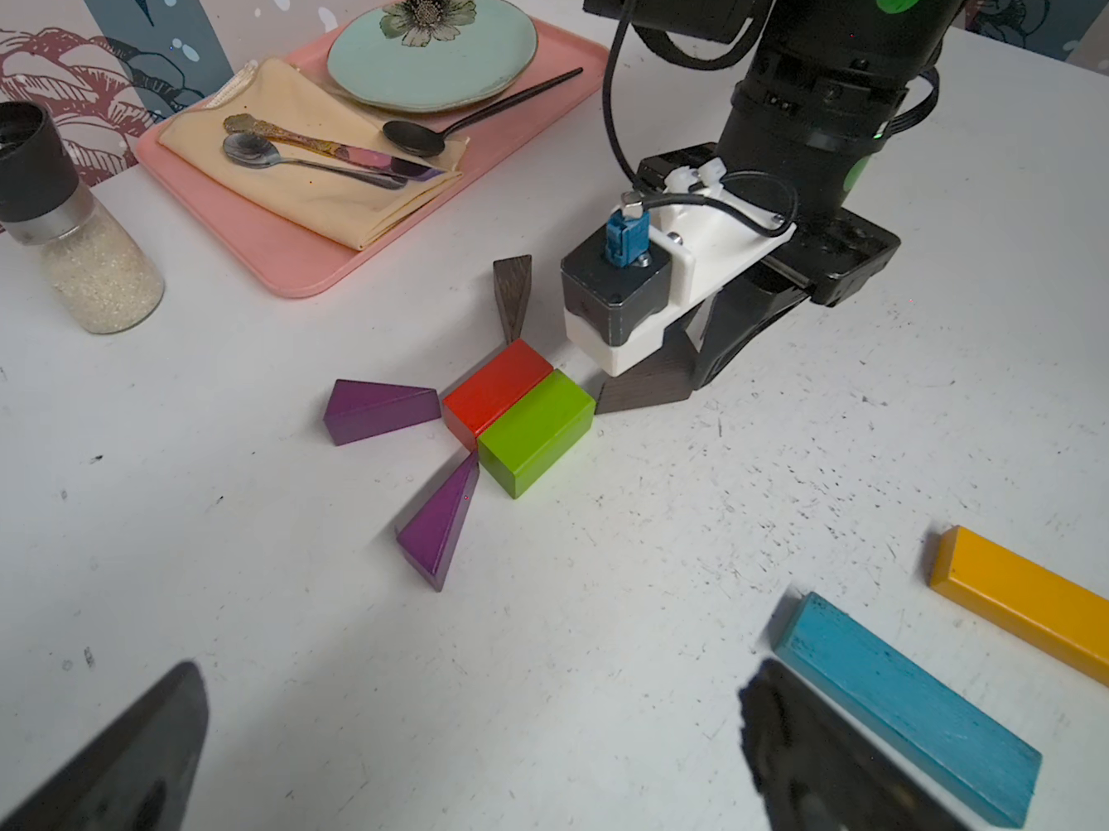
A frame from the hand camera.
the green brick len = 65 mm
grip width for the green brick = 36 mm
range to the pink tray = 415 mm
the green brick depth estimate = 296 mm
